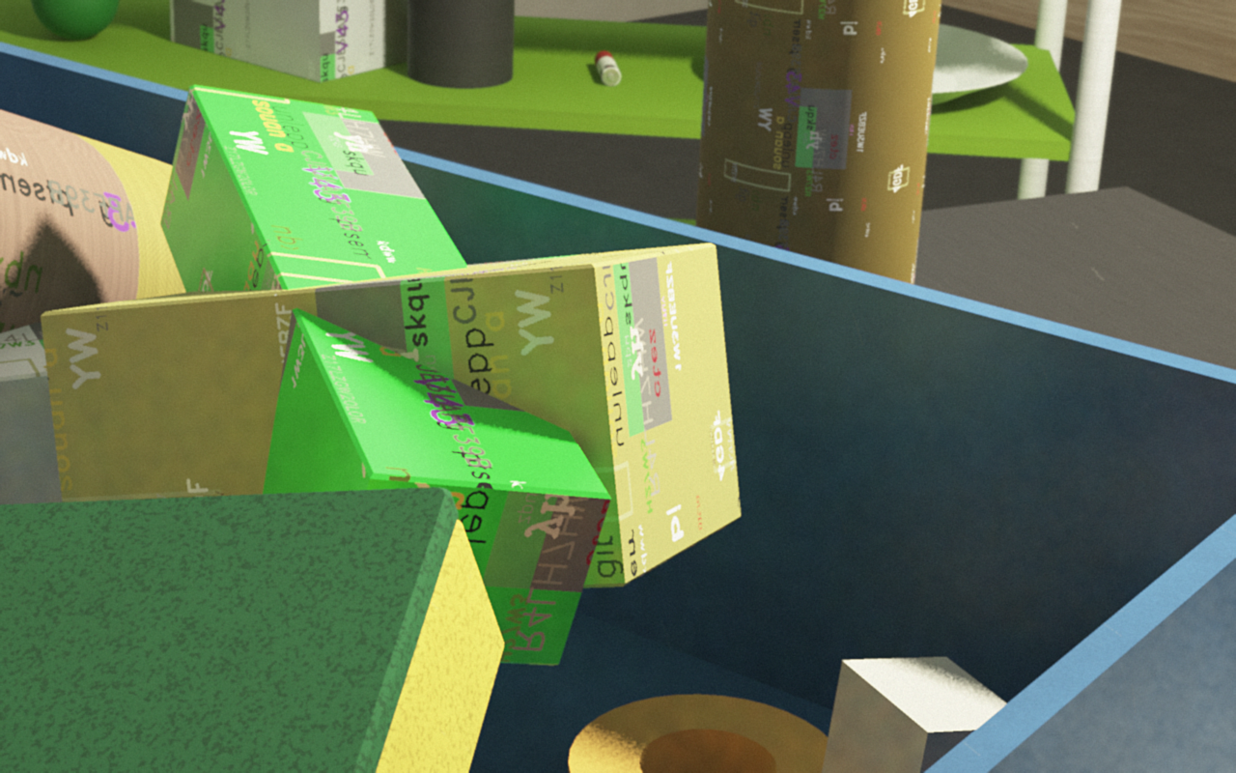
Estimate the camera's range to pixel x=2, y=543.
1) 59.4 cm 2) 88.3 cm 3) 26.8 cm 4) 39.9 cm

4

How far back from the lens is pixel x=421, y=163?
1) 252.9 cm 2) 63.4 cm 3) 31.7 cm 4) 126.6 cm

2

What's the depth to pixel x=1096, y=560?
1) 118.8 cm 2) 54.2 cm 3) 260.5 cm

2

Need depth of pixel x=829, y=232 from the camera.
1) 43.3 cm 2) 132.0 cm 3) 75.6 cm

3

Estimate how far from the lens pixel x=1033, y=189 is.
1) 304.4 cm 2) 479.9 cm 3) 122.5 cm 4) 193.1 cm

4

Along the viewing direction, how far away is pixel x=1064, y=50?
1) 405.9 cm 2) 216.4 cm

1

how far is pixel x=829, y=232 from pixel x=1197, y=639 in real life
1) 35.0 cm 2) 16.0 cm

1

